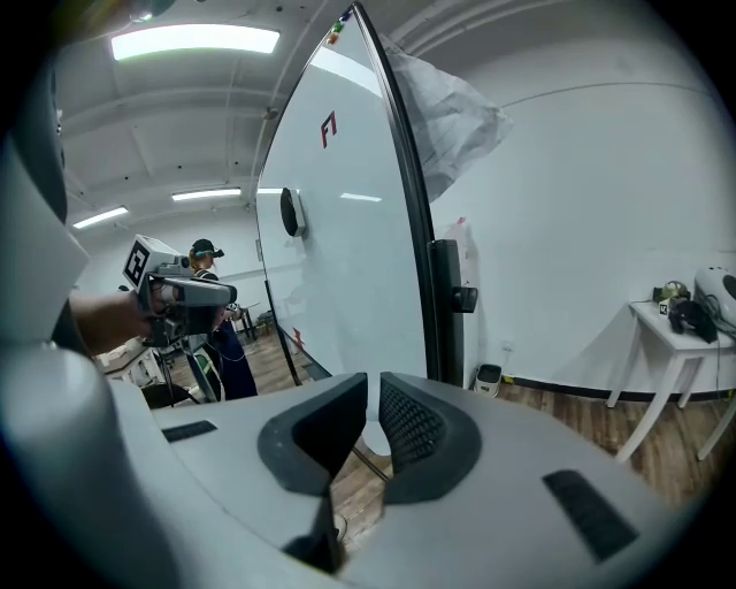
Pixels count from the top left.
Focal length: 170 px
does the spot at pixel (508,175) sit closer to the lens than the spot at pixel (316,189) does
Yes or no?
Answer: No.
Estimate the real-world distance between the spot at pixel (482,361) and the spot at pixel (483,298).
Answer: Approx. 56.4 centimetres.
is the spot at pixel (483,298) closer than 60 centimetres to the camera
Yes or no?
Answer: No.
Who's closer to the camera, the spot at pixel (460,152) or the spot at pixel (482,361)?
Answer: The spot at pixel (460,152).
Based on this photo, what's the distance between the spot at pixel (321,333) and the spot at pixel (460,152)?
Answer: Approx. 46.8 centimetres.
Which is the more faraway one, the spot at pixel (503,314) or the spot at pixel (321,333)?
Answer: The spot at pixel (503,314).
